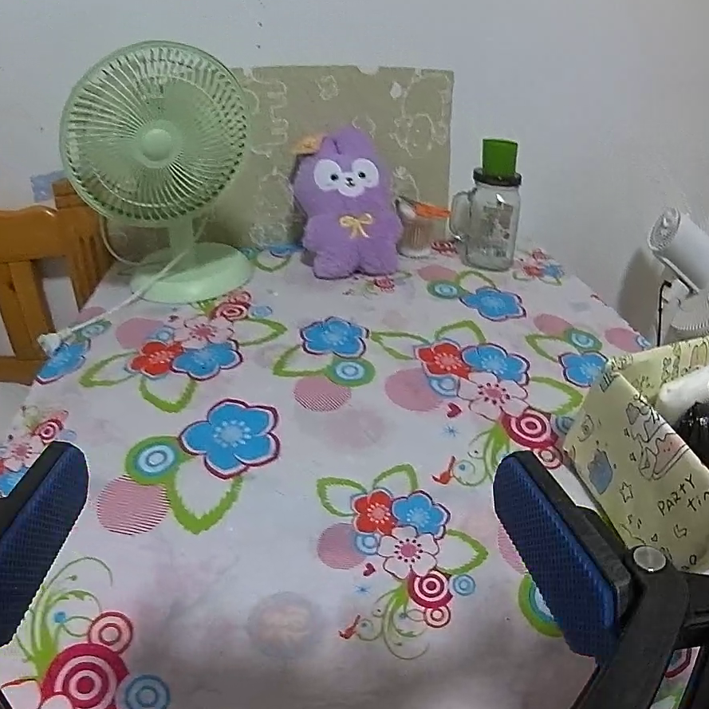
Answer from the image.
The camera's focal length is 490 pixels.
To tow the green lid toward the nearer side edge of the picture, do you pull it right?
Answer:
yes
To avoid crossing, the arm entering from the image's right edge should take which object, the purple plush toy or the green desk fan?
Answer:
the purple plush toy
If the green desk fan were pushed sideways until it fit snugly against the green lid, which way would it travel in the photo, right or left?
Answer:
right
